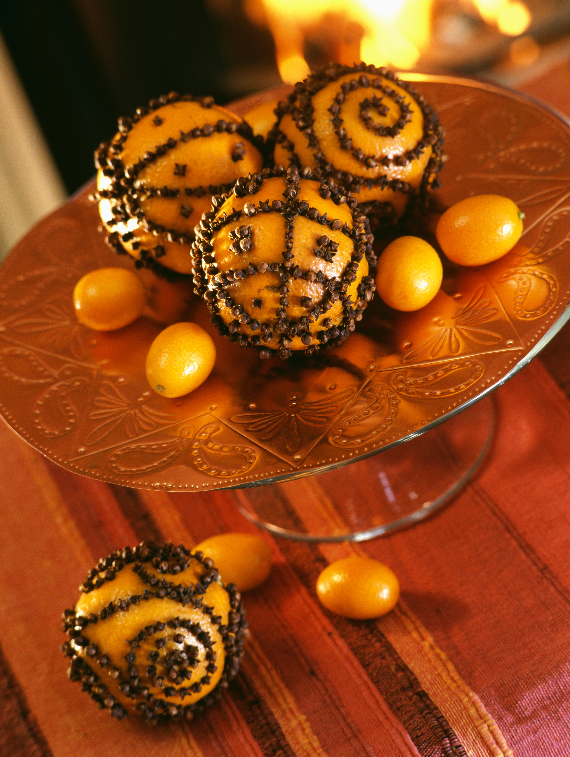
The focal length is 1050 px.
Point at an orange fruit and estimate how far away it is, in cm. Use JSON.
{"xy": [479, 229], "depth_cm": 44.6}
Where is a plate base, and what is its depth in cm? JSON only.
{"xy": [378, 486], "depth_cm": 52.2}
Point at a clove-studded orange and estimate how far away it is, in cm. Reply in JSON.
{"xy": [285, 263], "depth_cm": 41.7}
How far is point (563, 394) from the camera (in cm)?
52.6
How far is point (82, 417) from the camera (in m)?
0.451
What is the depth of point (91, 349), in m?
0.486
